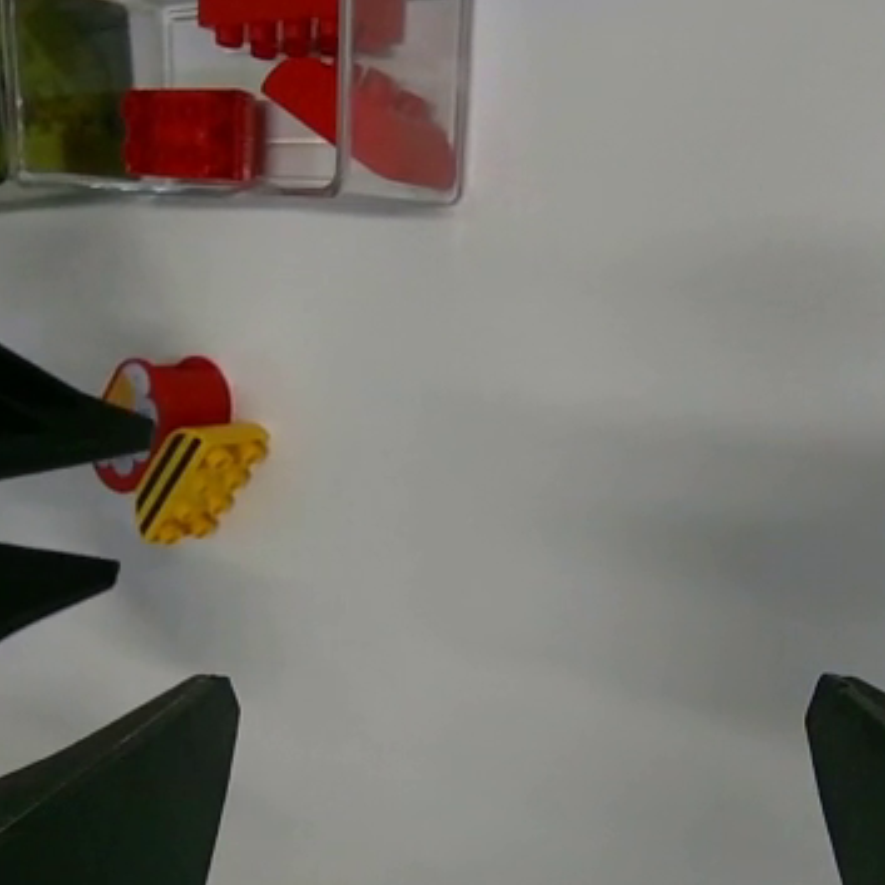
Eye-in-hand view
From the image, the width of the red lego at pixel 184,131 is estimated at 3.0 centimeters.
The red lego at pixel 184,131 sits 36.3 centimeters from the camera.
